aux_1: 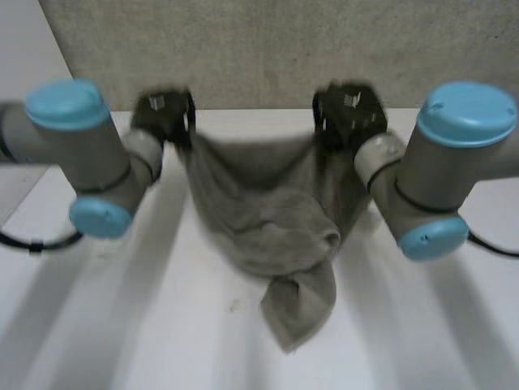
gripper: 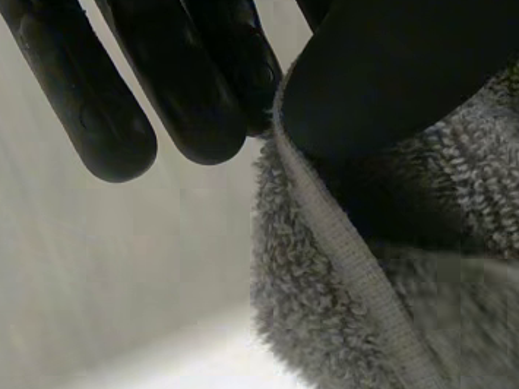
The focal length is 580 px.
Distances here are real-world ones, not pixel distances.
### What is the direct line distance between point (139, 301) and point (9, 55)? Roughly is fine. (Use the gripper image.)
The vector from point (139, 301) to point (9, 55) has a length of 253 mm.

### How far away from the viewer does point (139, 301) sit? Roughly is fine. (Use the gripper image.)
The camera depth at point (139, 301) is 553 mm.

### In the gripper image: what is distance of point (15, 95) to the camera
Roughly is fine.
The distance between the lens and point (15, 95) is 505 mm.

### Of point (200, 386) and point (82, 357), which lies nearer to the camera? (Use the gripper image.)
When point (200, 386) and point (82, 357) are compared by distance to the camera, the closer is point (200, 386).

